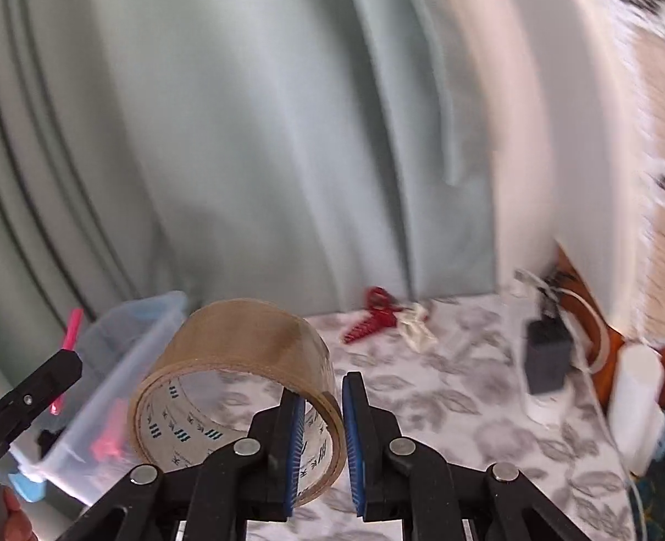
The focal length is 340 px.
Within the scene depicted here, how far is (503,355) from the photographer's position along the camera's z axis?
1.245 feet

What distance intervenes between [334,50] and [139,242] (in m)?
0.452

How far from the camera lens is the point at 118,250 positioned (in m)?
0.533

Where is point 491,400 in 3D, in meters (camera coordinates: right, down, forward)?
(0.180, 0.142, 0.328)

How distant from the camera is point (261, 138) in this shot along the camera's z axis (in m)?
0.400

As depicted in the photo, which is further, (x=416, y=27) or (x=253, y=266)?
(x=253, y=266)

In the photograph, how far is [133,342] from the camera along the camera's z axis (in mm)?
507

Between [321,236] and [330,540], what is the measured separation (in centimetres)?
37.1

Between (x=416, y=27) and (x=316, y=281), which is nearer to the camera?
(x=416, y=27)

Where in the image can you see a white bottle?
(637, 400)

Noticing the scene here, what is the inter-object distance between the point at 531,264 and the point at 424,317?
0.197 metres

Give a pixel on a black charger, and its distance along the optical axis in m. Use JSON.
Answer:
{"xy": [547, 356], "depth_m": 0.274}

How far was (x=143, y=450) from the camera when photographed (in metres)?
0.098

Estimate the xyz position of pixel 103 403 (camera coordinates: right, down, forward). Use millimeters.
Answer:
(-237, 134, 270)

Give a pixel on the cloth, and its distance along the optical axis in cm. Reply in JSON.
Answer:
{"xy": [423, 427], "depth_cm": 33.1}

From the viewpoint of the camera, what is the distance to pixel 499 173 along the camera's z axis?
0.405 meters

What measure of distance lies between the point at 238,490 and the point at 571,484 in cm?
31.8

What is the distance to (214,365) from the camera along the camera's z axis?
0.091m

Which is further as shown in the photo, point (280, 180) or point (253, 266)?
point (253, 266)

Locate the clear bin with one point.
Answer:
[115, 383]

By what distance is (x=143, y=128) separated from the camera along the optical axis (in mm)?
407
